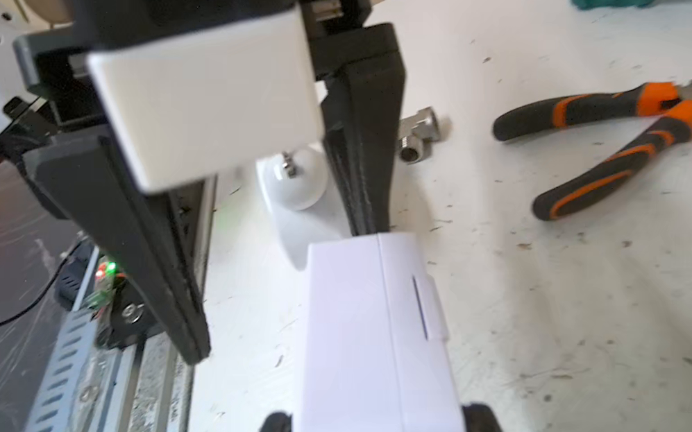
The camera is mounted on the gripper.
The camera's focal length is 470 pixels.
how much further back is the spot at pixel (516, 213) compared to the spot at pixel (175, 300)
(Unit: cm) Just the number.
14.0
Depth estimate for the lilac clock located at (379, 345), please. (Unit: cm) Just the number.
9.3
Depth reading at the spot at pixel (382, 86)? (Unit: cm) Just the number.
14.7
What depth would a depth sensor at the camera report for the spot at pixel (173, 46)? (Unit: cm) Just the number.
6.6
